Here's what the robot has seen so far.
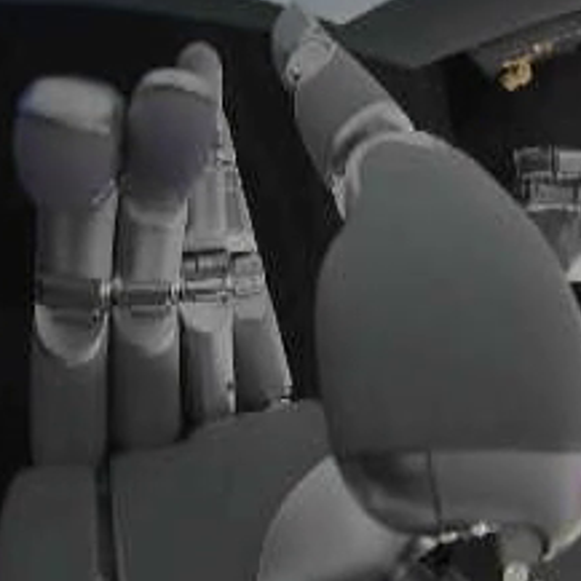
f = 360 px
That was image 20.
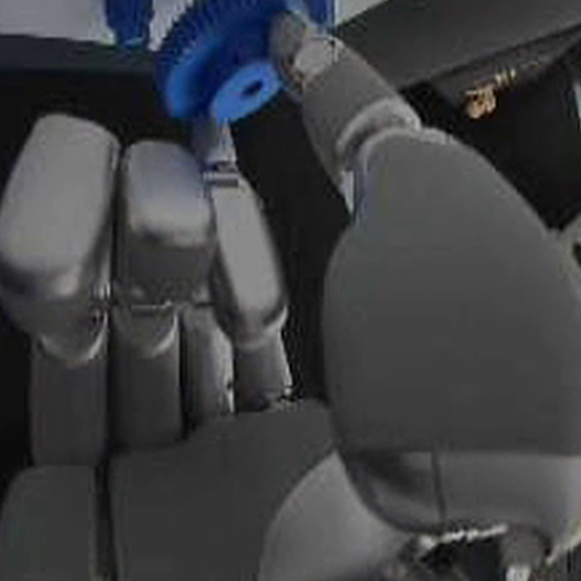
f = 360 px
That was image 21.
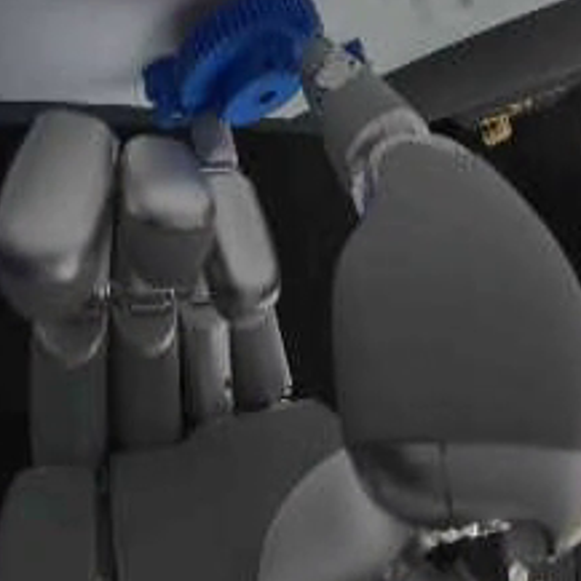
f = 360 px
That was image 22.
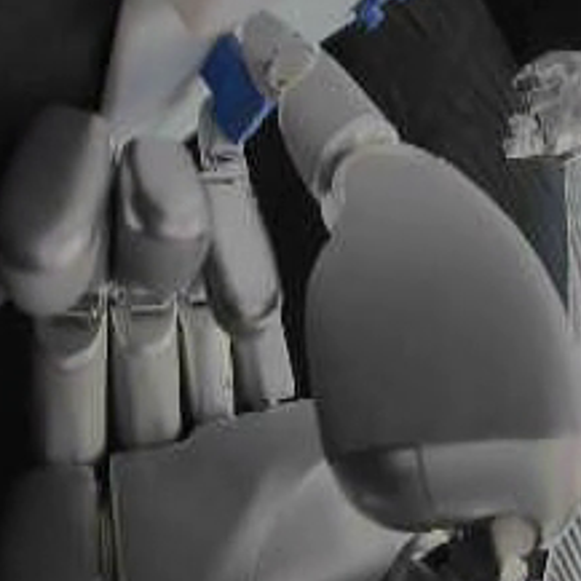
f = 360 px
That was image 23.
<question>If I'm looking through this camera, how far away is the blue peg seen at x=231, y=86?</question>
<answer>107 millimetres</answer>
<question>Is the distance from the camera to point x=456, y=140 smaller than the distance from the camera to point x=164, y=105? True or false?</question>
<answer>false</answer>
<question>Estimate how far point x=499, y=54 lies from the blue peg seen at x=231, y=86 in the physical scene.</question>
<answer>2316 millimetres</answer>
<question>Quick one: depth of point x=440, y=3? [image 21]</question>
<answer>247 millimetres</answer>
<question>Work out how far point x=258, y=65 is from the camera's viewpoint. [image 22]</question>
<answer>113 millimetres</answer>
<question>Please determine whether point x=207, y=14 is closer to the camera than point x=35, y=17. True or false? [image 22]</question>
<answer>false</answer>
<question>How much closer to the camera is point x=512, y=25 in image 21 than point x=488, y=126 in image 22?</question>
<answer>1304 millimetres</answer>
